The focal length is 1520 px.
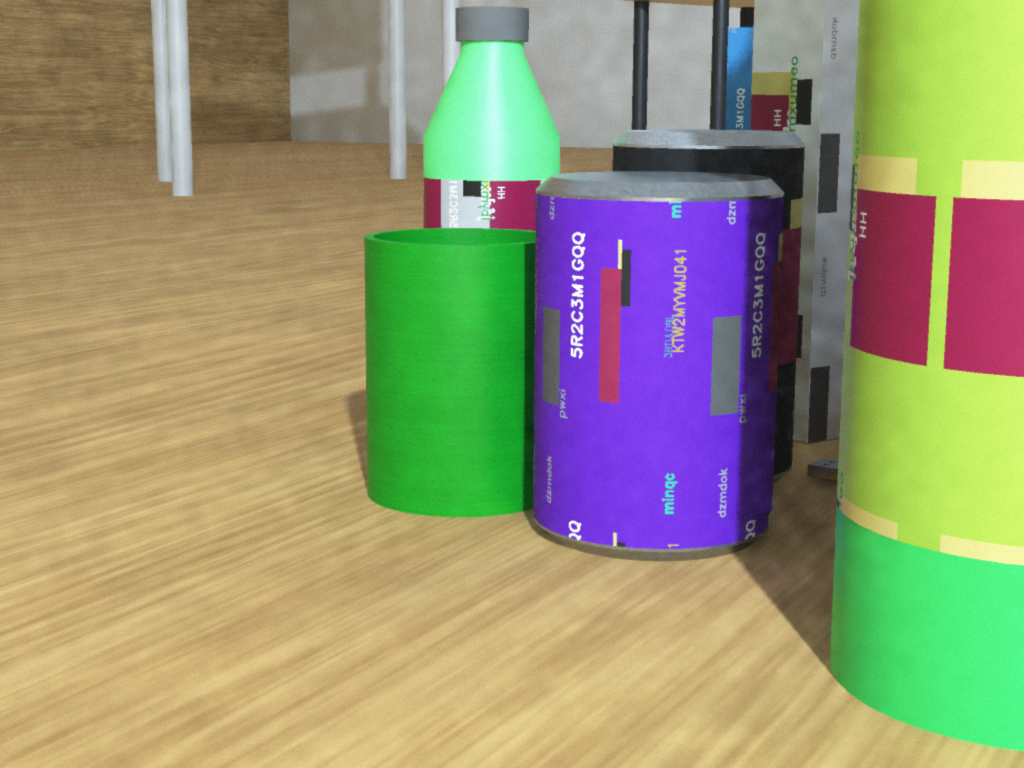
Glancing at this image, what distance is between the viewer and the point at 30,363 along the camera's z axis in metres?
0.768

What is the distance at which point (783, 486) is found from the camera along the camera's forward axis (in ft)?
1.741

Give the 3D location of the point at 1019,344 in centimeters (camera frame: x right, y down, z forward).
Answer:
(10.1, -0.8, 30.2)

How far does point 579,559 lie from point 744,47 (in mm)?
331

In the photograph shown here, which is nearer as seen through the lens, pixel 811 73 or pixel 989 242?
pixel 989 242

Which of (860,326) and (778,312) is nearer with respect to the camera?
(860,326)

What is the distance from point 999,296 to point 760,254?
13.7 centimetres

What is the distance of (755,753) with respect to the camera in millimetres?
314

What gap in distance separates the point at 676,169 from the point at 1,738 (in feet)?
0.927

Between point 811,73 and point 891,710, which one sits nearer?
point 891,710

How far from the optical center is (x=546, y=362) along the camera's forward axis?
451 millimetres

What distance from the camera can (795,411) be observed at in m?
0.598

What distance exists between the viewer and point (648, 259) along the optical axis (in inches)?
16.69

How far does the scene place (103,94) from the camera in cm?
400.5

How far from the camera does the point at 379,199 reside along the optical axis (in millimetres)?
2021

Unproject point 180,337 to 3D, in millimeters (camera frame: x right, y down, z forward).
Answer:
(-186, -26, 853)

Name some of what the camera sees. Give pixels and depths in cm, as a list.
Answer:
- mug [450,370]: 48.1 cm

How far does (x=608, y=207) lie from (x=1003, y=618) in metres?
0.167
